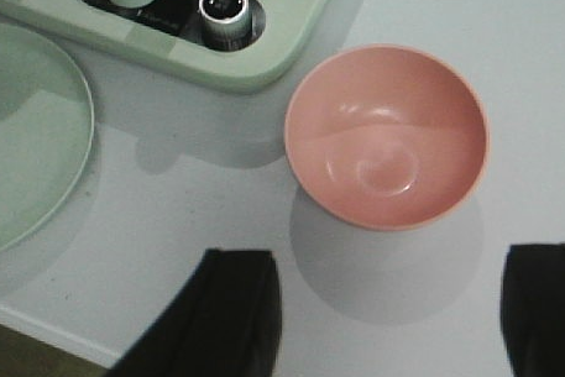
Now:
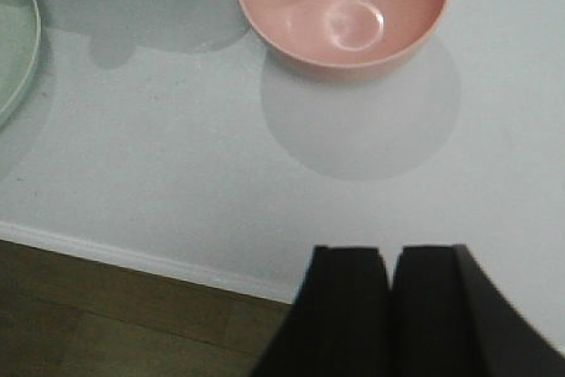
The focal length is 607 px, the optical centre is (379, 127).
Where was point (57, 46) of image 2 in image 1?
[105, 144]
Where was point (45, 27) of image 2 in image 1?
[97, 124]
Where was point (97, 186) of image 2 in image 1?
[124, 295]
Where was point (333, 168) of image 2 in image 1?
[348, 308]
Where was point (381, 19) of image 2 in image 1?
[414, 164]
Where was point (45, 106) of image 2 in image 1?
[86, 206]
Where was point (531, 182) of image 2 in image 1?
hidden
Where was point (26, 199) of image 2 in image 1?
[57, 300]
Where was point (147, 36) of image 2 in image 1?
[191, 145]
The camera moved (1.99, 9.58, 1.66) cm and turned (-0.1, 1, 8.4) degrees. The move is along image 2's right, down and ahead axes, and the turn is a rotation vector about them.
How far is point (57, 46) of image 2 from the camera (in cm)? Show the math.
Match in image 1: (105, 144)
Lens distortion: small
Corrected for the turn = (105, 144) rotated by (0.1, -1, -8.4) degrees = (98, 184)
Disparity in y = 184 - 46 = 138 px
Pixels from centre = 184 - 127 = 57 px
Depth = (focal length * move down - pixels from centre * move ahead) / disparity = (607 * 9.58 - 57 * 1.66) / 138 = (5815.06 - 94.62) / 138 = 5720.44 / 138 = 41.5 cm
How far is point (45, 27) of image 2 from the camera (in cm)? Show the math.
Match in image 1: (97, 124)
Lens distortion: small
Corrected for the turn = (97, 124) rotated by (0.1, -1, -8.4) degrees = (87, 165)
Disparity in y = 165 - 27 = 138 px
Pixels from centre = 165 - 127 = 38 px
Depth = (focal length * move down - pixels from centre * move ahead) / disparity = (607 * 9.58 - 38 * 1.66) / 138 = (5815.06 - 63.08) / 138 = 5751.98 / 138 = 41.7 cm
